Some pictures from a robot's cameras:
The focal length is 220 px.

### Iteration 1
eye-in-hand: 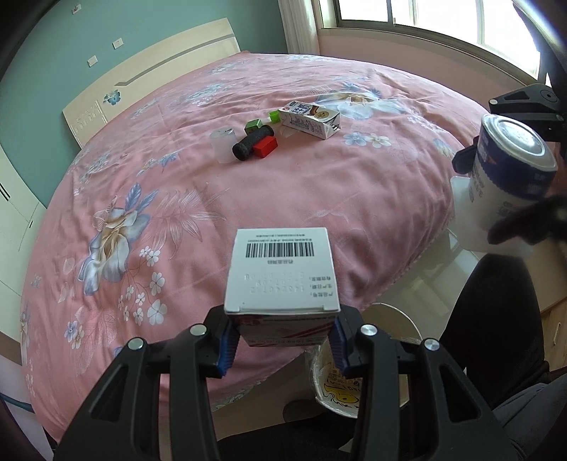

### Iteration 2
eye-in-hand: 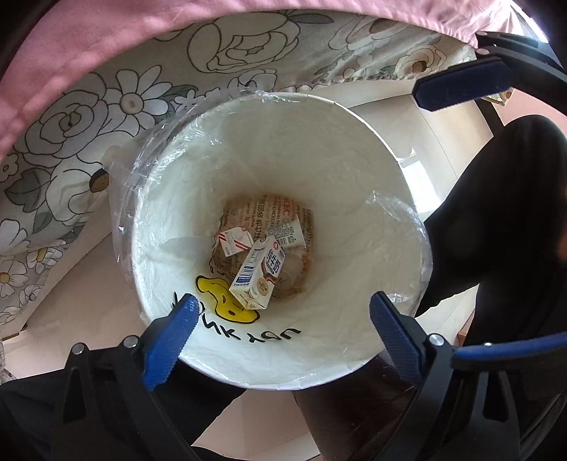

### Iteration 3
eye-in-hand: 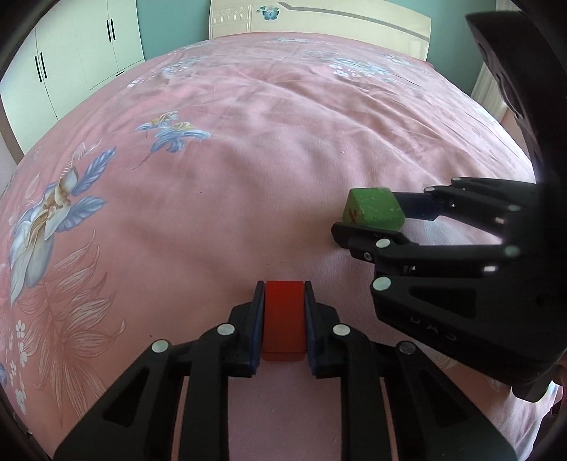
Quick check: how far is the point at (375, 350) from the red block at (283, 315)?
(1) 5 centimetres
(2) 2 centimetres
(1)
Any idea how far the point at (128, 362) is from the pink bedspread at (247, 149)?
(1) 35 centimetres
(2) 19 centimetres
(2)
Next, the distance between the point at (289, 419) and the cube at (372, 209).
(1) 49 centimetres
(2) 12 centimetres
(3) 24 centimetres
(2)
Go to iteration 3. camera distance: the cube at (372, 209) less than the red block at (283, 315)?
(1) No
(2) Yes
(1)
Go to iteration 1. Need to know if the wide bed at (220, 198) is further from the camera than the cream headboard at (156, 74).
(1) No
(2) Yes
(1)
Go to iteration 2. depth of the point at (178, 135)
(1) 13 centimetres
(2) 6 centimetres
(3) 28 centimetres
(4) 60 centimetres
(1)
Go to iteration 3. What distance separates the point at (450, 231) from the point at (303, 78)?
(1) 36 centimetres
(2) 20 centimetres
(1)
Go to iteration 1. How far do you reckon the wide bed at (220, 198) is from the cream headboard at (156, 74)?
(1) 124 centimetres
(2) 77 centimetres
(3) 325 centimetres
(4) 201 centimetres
(4)
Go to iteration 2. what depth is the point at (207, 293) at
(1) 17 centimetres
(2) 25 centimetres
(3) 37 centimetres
(2)
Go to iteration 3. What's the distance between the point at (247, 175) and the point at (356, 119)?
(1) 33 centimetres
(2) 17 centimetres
(2)
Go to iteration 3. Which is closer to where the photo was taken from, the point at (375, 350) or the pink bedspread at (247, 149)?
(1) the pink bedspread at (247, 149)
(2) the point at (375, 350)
(2)
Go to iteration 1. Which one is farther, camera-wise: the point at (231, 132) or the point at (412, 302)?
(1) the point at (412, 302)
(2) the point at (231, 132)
(1)
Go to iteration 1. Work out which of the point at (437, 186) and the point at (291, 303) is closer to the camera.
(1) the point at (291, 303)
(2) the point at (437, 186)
(1)
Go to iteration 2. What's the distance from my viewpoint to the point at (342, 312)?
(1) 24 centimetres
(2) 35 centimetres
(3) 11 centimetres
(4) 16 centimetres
(1)
